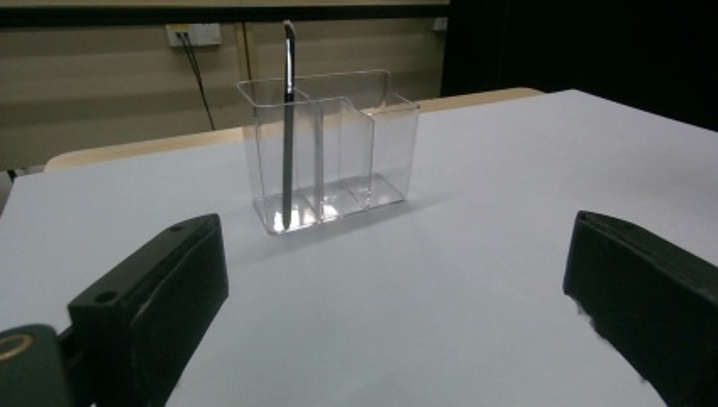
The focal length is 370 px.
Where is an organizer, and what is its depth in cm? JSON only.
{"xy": [354, 119], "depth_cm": 25.9}
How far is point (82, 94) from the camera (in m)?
1.193
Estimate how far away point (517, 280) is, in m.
0.252
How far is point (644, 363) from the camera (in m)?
0.065
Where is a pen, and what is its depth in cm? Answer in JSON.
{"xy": [288, 165], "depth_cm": 25.5}
